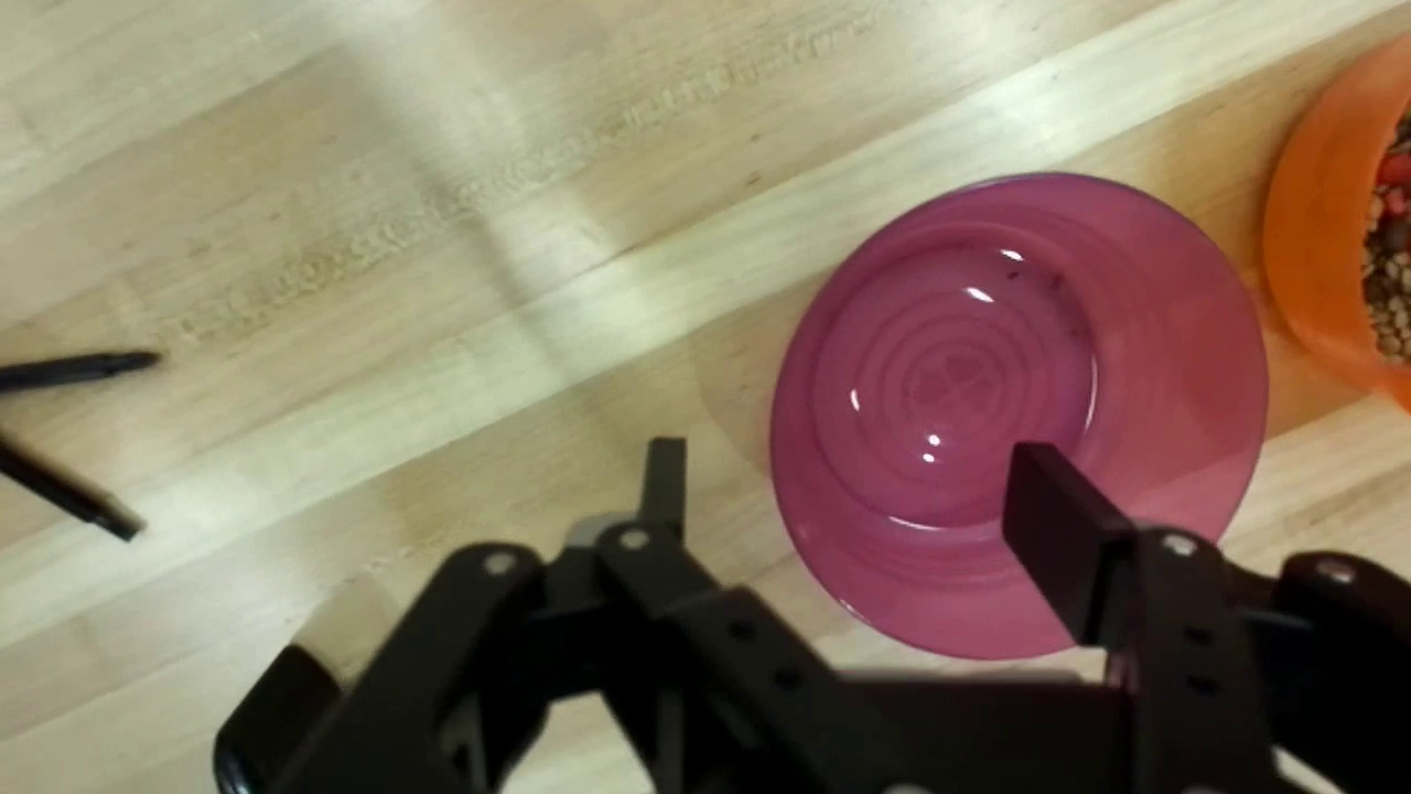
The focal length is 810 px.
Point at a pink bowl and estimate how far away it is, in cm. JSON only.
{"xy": [960, 363], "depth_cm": 22.5}
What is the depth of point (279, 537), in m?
0.239
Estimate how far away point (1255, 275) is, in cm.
23.5
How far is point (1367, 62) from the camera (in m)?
0.207
